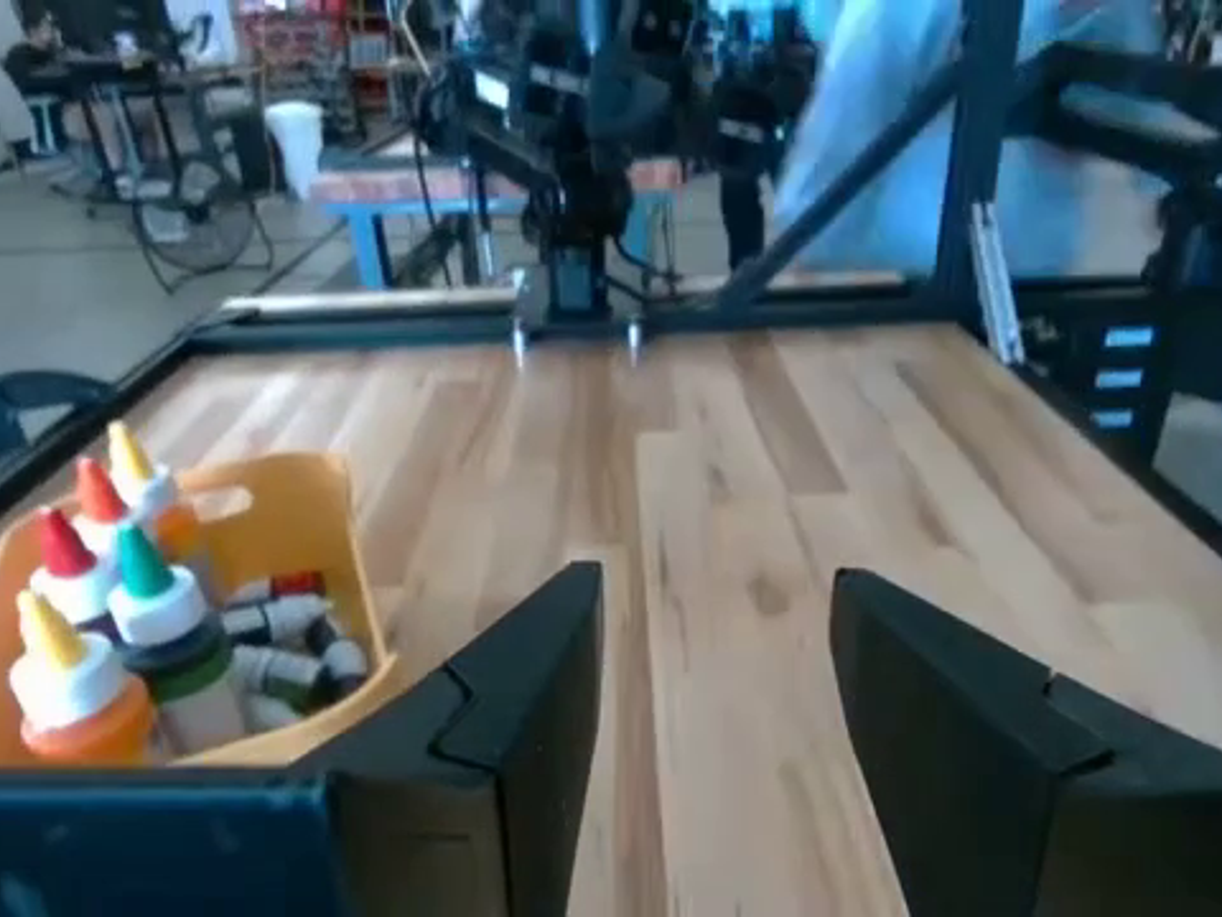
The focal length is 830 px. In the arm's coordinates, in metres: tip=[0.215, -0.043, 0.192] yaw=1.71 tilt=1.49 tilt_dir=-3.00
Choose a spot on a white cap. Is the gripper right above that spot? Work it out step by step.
White cap: at (67, 696)
Going straight down, the gripper lands: below the image
Gap right in the image ~ -0.192 m
Gap up in the image ~ 0.107 m
Image right, in the arm's axes = (cos(yaw), sin(yaw)) = (cos(1.71), sin(1.71)) = (-0.139, 0.990)
Image up, in the arm's axes = (-sin(yaw), cos(yaw)) = (-0.990, -0.139)
Move = gap right * image right + gap up * image up = -0.192 * (-0.139, 0.990) + 0.107 * (-0.990, -0.139) = (-0.079, -0.205) m
Goal = tip + move = (0.215, -0.043) + (-0.079, -0.205) = (0.136, -0.248) m
Distance to move = sqrt((-0.079)**2 + (-0.205)**2) = 0.220 m
Lined up (within 0.02 m)? 0.220 >= 0.02, so no
